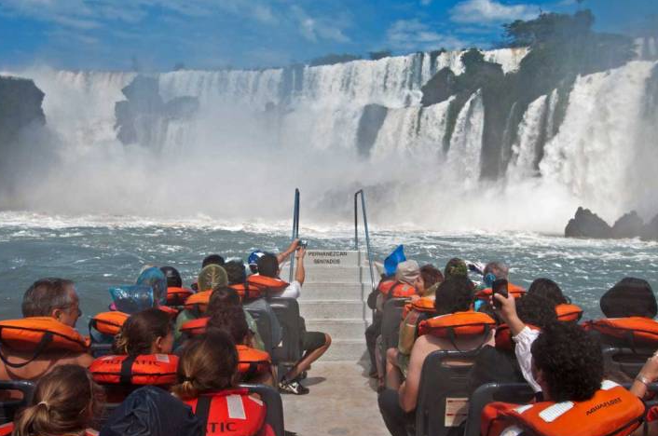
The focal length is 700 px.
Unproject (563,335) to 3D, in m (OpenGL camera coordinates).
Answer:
(0.74, -0.37, -2.24)

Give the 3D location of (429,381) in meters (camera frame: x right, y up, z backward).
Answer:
(0.49, -0.79, -3.44)

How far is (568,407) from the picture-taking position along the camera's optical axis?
212 centimetres

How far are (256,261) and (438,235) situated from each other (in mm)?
24692

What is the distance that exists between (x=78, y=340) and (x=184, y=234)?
84.2 ft

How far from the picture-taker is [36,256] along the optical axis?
64.8 ft

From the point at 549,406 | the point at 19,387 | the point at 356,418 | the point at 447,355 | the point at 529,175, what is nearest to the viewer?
the point at 549,406

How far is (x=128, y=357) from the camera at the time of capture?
9.28ft

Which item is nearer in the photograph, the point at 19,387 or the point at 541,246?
the point at 19,387

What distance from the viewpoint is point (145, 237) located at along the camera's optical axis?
26.5 meters

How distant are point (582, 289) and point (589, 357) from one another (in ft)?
46.7

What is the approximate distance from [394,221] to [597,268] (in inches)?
846

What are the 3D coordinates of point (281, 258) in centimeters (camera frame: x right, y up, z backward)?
(-49, -42, -735)

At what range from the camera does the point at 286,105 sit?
188 ft

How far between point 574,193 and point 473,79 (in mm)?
21226

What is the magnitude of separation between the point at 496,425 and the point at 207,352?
1021 millimetres

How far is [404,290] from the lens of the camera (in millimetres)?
5500

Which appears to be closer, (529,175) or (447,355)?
(447,355)

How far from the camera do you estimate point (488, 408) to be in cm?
251

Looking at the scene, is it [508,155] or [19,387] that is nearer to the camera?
[19,387]

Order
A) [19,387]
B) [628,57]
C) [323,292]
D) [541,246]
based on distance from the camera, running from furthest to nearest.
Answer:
[628,57] > [541,246] > [323,292] > [19,387]

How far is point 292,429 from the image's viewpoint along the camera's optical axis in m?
4.83

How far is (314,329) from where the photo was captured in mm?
7065
